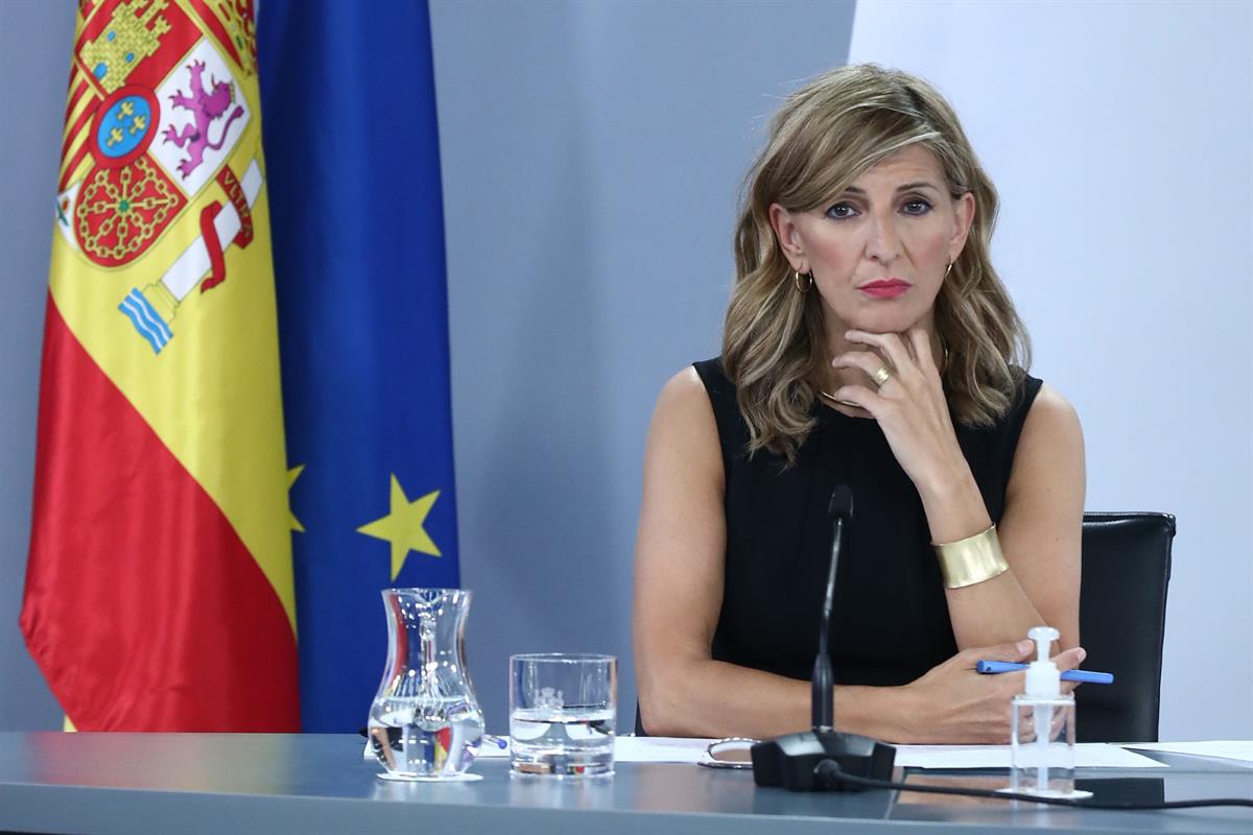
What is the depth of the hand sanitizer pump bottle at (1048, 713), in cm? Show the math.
Opposite edges: (1045, 627), (1045, 798)
Real size across the line of sight ≈ 13.1 cm
Size in the image = 798 - 627 = 171 px
Focal length ≈ 6100 px
Distance from the camera = focal length · real size / size in the image = 6100 · 13.1 / 171 = 467.3 cm
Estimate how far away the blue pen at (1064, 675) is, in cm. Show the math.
Opposite edges: (975, 666), (1114, 679)
Real size across the line of sight ≈ 11.6 cm
Size in the image = √((1114 - 975)² + (679 - 666)²) = 140 px
Distance from the camera = focal length · real size / size in the image = 6100 · 11.6 / 140 = 505.4 cm
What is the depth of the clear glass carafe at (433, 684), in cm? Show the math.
Opposite edges: (427, 588), (426, 780)
Real size across the line of sight ≈ 14.9 cm
Size in the image = √((427 - 426)² + (780 - 588)²) = 192 px
Distance from the camera = focal length · real size / size in the image = 6100 · 14.9 / 192 = 473.4 cm
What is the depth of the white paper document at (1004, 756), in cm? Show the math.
Opposite edges: (895, 757), (1147, 756)
Real size across the line of sight ≈ 20.4 cm
Size in the image = √((1147 - 895)² + (757 - 756)²) = 252 px
Distance from the camera = focal length · real size / size in the image = 6100 · 20.4 / 252 = 493.8 cm
